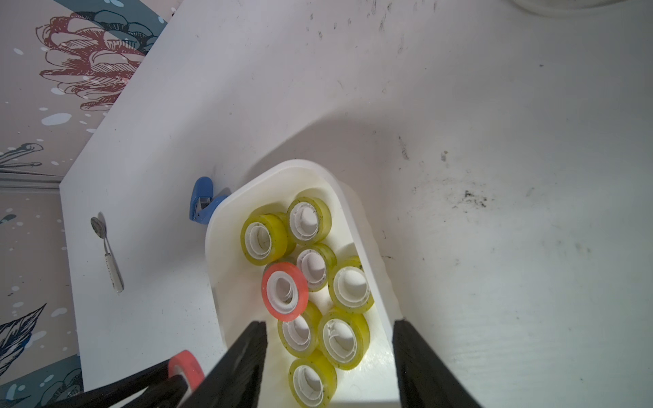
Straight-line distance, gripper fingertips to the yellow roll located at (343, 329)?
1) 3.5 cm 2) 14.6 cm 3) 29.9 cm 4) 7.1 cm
2)
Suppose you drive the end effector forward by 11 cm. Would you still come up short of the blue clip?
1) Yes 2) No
1)
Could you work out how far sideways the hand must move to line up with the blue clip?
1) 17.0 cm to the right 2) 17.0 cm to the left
2)
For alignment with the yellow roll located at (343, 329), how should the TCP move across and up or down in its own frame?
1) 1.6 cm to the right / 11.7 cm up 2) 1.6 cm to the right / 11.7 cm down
2)
